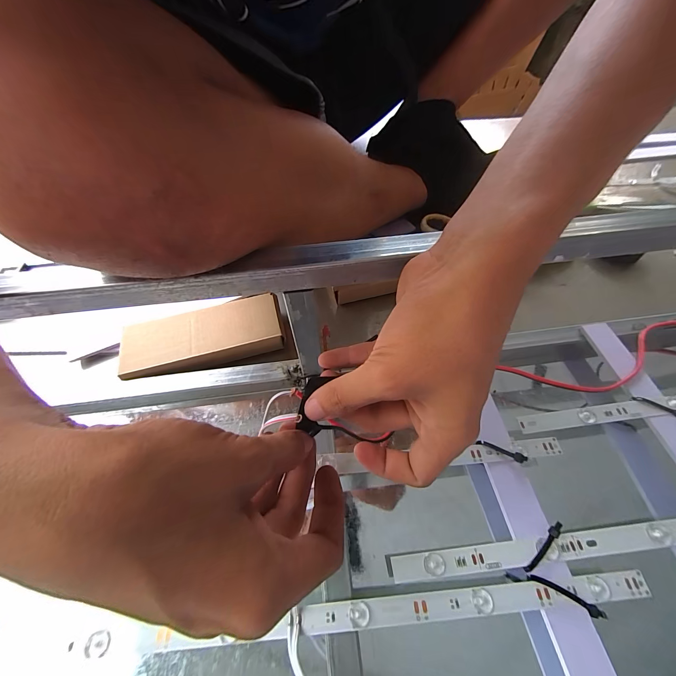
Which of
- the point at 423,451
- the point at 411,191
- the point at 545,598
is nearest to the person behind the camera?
the point at 423,451

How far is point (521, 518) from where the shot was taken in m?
0.215

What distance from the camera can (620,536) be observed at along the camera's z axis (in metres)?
0.206

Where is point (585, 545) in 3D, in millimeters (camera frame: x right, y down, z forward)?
(168, 141, 205)

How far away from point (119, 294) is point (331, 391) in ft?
0.444

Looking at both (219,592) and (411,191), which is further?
(411,191)

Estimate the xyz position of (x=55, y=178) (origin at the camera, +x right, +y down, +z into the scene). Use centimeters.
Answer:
(-9.8, -5.5, 10.4)

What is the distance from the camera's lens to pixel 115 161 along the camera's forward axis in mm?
107

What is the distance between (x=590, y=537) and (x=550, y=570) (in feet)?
0.129

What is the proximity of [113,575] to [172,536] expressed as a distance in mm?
15

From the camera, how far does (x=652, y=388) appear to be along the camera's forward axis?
26.2 cm

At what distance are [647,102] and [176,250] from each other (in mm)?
214

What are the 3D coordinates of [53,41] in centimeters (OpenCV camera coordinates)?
(-9.1, -9.5, 9.6)

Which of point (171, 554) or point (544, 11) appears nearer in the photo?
point (171, 554)

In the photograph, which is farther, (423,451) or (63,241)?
(423,451)

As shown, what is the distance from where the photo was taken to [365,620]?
181 millimetres

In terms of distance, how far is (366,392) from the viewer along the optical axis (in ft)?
0.471

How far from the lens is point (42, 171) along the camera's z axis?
0.103 m

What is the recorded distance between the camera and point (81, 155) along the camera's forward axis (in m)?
0.103

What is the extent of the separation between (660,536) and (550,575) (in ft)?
0.270

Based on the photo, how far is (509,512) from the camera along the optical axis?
0.714 ft

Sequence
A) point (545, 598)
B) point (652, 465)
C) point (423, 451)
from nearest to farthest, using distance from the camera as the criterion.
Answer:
1. point (423, 451)
2. point (545, 598)
3. point (652, 465)

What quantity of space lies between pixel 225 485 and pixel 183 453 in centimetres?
1.9
